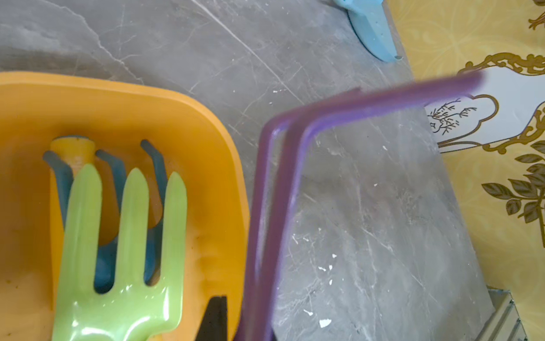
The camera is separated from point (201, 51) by 28 cm.
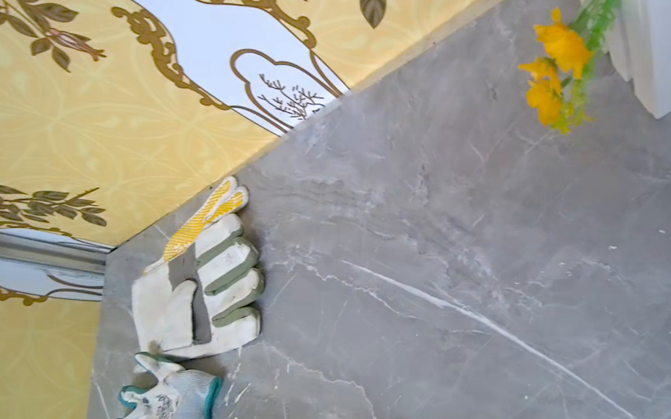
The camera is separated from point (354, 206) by 40 cm.
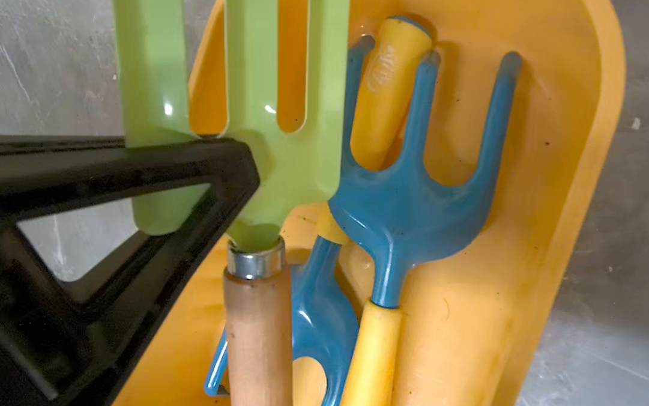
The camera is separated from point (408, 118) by 18 cm.
